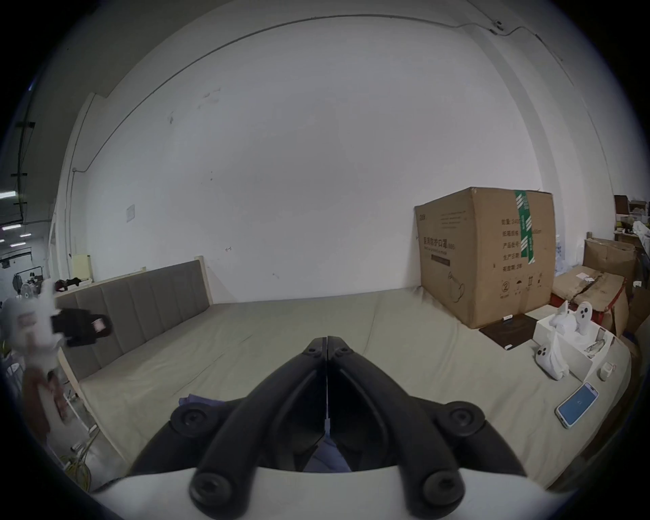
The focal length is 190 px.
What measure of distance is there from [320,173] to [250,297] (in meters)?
0.952

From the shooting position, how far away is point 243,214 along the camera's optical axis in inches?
47.17

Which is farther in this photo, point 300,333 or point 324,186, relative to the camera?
point 324,186

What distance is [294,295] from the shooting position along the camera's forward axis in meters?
1.234

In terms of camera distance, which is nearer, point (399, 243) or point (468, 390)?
point (468, 390)

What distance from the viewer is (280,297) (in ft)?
4.095

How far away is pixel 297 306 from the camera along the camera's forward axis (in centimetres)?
107.0

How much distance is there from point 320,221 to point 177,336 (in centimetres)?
103.3

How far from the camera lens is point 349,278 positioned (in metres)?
1.177

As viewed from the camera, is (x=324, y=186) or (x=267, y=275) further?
(x=267, y=275)

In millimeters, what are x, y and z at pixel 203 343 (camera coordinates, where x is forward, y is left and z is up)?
(678, 525, -362)

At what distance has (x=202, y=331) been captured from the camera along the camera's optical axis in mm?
809

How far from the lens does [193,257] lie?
129.5 cm

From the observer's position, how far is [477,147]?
0.922m

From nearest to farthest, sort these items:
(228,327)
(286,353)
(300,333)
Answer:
(286,353) → (300,333) → (228,327)

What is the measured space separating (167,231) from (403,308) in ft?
6.141

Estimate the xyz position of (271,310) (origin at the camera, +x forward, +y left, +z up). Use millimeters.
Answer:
(1054, 310, -287)

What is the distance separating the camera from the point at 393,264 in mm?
1134

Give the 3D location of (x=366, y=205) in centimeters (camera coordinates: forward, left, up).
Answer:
(110.5, -24.7, 32.8)

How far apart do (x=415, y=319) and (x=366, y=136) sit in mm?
1084

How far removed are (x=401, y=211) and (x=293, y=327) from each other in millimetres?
888

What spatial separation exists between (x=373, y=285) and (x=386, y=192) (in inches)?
22.69

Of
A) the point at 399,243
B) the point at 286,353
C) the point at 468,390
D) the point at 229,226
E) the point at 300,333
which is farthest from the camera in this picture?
the point at 229,226
